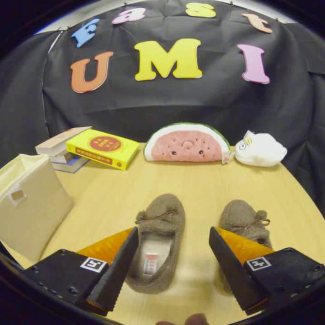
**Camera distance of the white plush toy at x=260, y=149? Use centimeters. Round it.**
Approximately 43 centimeters.

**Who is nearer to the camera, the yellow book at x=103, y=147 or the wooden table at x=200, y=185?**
The wooden table is nearer.

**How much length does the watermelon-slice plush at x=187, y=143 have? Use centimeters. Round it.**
Probably 28 centimeters.

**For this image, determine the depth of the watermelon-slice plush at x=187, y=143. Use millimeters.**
Somewhere near 473 millimeters.

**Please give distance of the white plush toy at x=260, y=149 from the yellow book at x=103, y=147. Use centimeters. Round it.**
About 56 centimeters.

